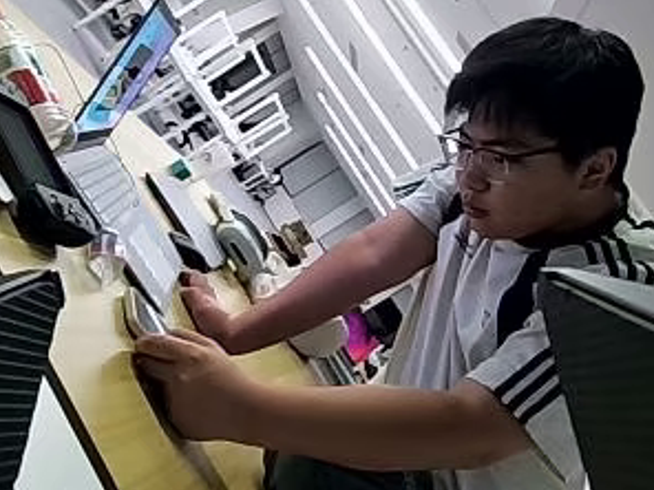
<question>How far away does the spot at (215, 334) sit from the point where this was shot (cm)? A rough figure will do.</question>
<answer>101cm</answer>
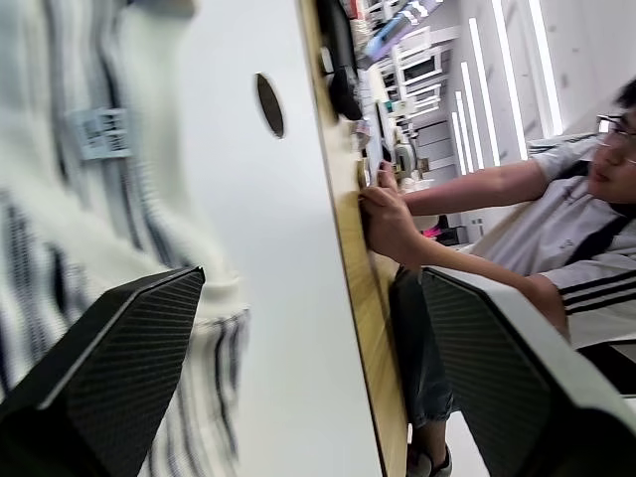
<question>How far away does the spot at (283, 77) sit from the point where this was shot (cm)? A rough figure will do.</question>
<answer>29cm</answer>
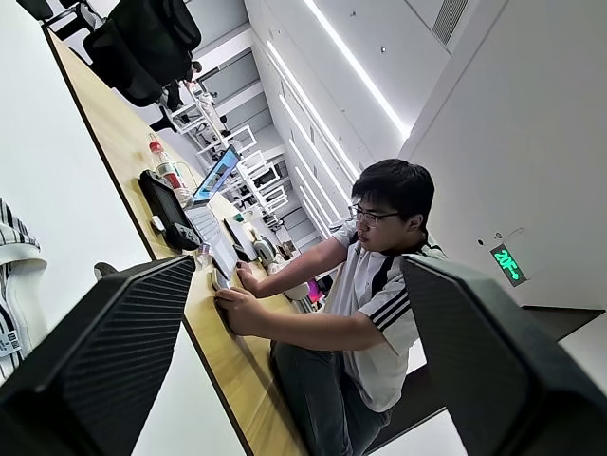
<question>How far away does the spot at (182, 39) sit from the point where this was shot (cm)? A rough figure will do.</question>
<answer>161cm</answer>
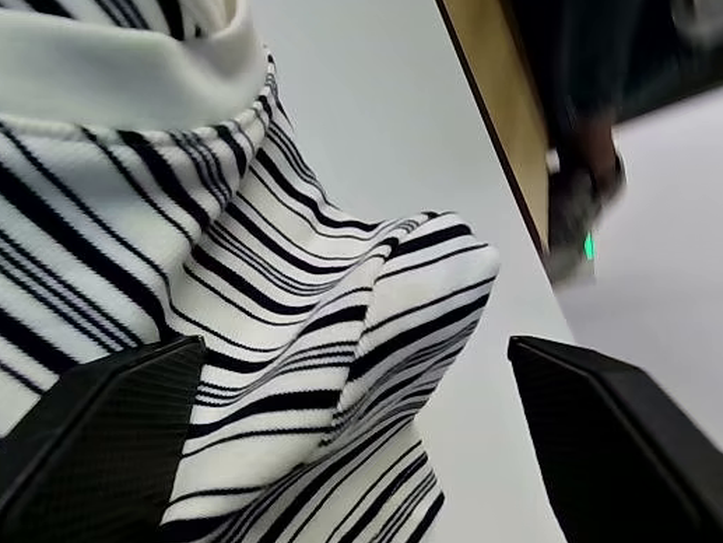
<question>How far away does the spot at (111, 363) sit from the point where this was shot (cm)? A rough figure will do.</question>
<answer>7cm</answer>
